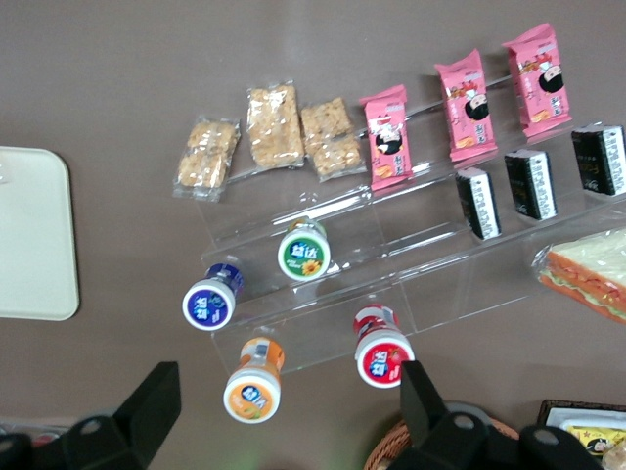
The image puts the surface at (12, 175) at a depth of 55.3 cm.
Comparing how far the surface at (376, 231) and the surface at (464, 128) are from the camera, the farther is the surface at (376, 231).
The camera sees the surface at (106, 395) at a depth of 63.6 cm.
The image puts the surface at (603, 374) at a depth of 61.5 cm.
